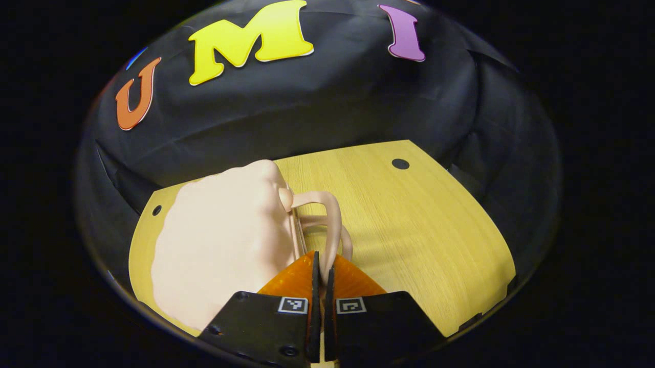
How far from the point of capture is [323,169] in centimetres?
43.9

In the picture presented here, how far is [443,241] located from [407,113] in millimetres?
447

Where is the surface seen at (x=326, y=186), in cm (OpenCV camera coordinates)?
(-0.1, 0.3, 39.2)

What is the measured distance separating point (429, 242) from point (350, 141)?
1.280 ft

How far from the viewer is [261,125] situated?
380 mm

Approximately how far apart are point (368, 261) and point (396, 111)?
481mm

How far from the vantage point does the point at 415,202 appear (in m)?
0.332

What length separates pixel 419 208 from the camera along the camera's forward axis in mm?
319

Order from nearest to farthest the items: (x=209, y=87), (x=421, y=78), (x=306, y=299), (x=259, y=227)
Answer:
(x=306, y=299)
(x=259, y=227)
(x=209, y=87)
(x=421, y=78)

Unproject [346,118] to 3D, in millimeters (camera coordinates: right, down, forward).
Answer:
(55, -217, 425)

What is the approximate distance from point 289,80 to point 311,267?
416 mm

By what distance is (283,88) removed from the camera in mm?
317

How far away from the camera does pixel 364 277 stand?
9.2 centimetres

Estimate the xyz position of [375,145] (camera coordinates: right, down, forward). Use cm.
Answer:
(16.6, -15.7, 52.1)

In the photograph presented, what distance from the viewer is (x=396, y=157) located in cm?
46.9

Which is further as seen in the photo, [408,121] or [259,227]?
[408,121]

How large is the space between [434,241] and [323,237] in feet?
0.731

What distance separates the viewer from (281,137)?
42.4 cm

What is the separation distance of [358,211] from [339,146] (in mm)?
259

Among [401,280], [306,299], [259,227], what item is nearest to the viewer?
[306,299]

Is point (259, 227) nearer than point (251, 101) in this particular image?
Yes

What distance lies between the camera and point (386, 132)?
487 mm
